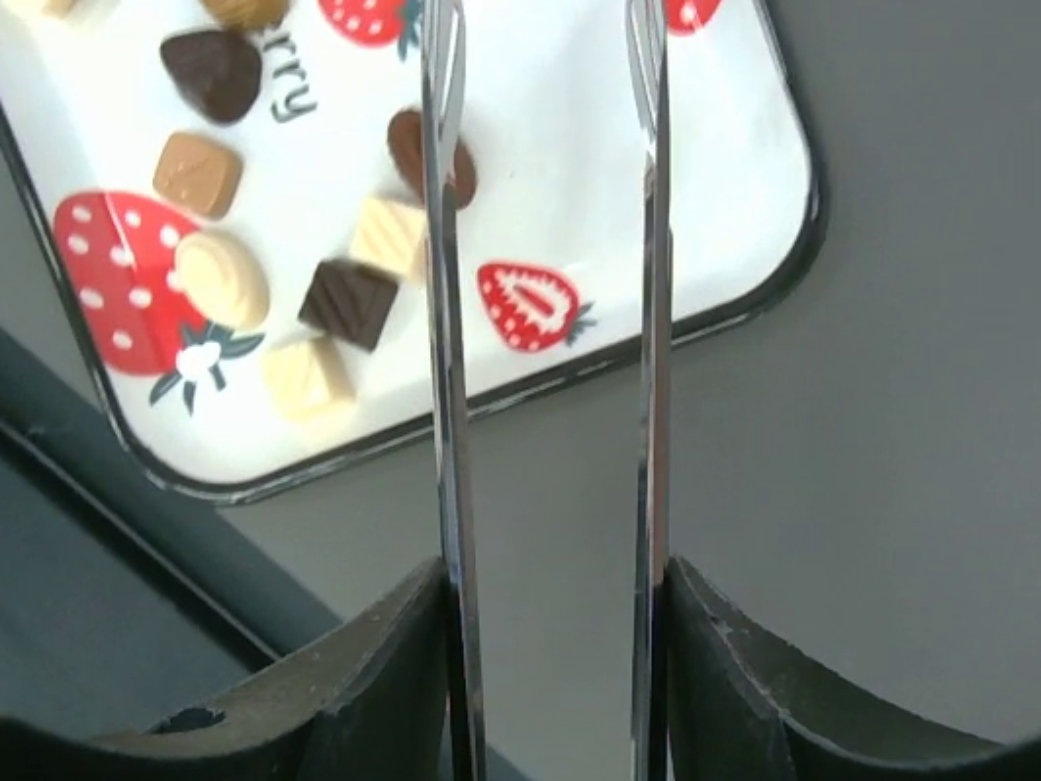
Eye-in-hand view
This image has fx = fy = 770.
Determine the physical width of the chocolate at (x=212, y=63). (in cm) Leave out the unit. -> 3.1
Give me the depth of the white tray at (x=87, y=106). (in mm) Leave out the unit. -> 278
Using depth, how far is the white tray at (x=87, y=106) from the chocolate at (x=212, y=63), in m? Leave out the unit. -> 0.057
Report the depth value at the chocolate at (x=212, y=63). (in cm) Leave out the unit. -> 26.1
